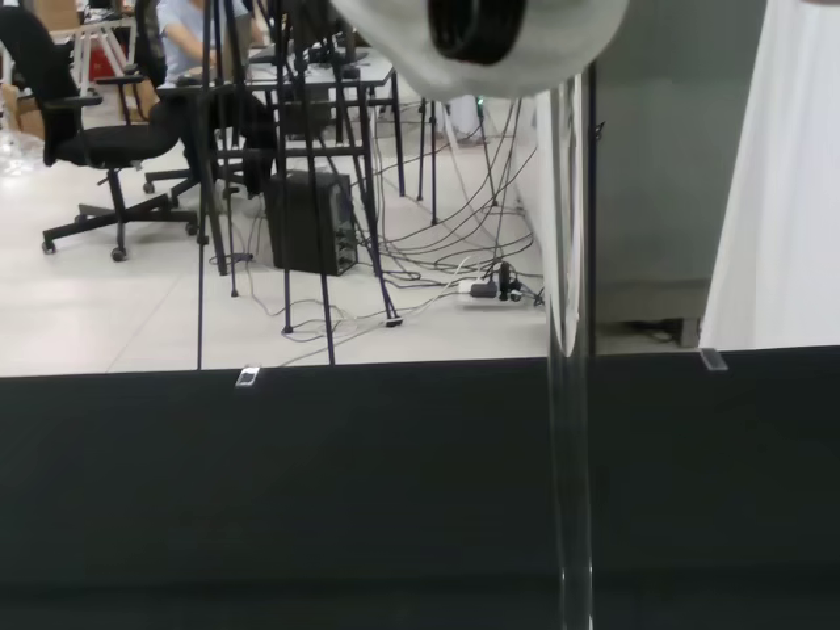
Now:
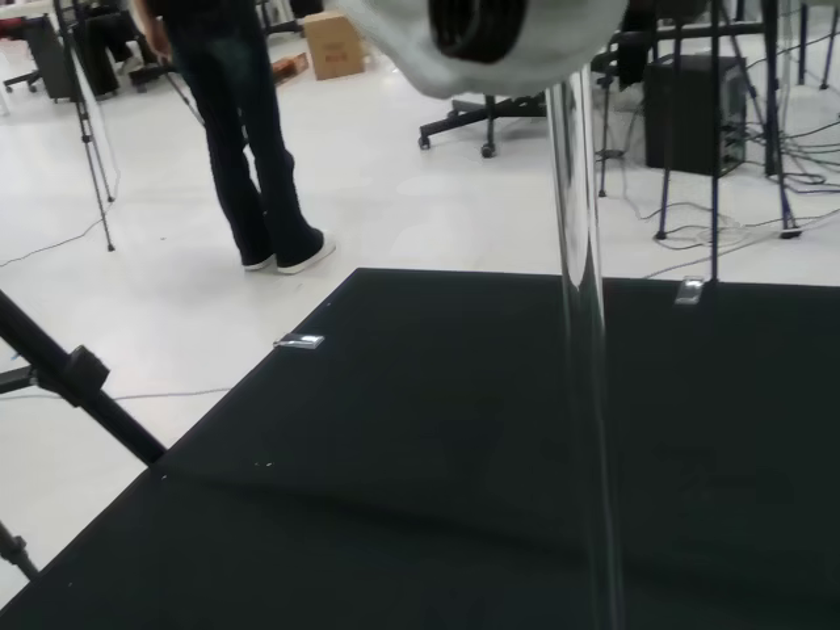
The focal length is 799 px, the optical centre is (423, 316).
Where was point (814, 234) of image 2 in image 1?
[412, 321]
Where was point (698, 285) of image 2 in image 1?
[257, 369]
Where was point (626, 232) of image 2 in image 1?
[258, 328]
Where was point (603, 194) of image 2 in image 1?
[235, 294]
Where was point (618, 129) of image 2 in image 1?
[248, 233]
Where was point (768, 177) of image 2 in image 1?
[376, 276]
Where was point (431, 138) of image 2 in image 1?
[56, 242]
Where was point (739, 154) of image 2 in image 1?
[352, 256]
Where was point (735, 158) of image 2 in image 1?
[349, 259]
